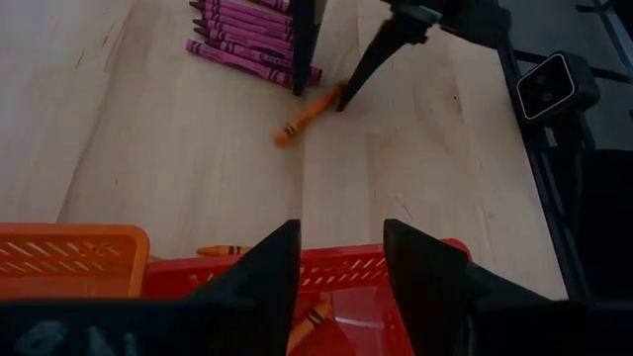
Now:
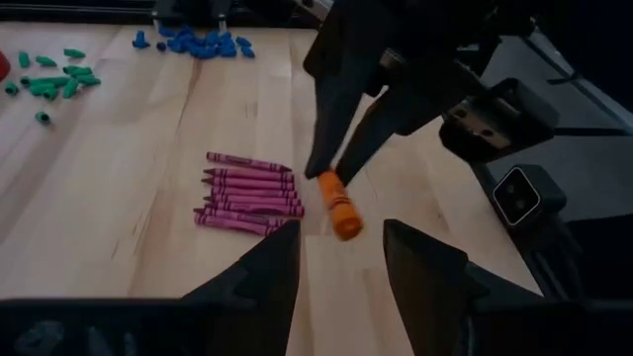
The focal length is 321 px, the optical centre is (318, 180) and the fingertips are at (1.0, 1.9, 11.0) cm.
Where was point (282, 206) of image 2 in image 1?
[285, 50]
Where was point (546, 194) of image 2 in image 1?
[581, 86]
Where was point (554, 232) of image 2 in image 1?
[572, 130]
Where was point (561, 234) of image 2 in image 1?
[580, 133]
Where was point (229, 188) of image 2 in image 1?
[225, 16]
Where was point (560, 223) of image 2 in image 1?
[583, 121]
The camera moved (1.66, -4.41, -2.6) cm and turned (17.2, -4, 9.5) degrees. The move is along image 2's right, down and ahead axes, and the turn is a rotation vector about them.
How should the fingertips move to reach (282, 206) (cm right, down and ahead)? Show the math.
Match in image 1: (285, 50)
Lens distortion: small
Corrected for the turn = (285, 50) rotated by (-17.2, 4, -9.5) degrees = (297, 158)
Disparity in y = 158 - 206 = -48 px
Pixels from centre = 158 - 180 = -22 px
Depth = (focal length * move down - pixels from centre * move ahead) / disparity = (321 * (-4.41) - (-22) * (-2.6)) / (-48) = (-1415.61 - 57.2) / (-48) = -1472.81 / (-48) = 30.7 cm
Right of the camera = (x - centre x) * depth / focal length = (282 - 318) * 30.7 / 321 = -3.4 cm
Down from the camera = (y - centre y) * depth / focal length = (206 - 180) * 30.7 / 321 = 2.5 cm
From the fingertips = (right, down, depth) - fingertips = (-3.4, 2.5, 30.7) - (1.0, 1.9, 11.0) = (-4.4, 0.6, 19.7) cm
Between the fingers? no
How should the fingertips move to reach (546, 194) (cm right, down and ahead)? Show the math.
Match in image 1: (581, 86)
Lens distortion: small
Corrected for the turn = (581, 86) rotated by (-17.2, 4, -9.5) degrees = (591, 139)
Disparity in y = 139 - 194 = -55 px
Pixels from centre = 139 - 180 = -41 px
Depth = (focal length * move down - pixels from centre * move ahead) / disparity = (321 * (-4.41) - (-41) * (-2.6)) / (-55) = (-1415.61 - 106.6) / (-55) = -1522.21 / (-55) = 27.7 cm
Right of the camera ~ 19.9 cm
Down from the camera ~ 1.2 cm
From the fingertips = (right, down, depth) - fingertips = (19.9, 1.2, 27.7) - (1.0, 1.9, 11.0) = (18.9, -0.7, 16.7) cm
Between the fingers? no
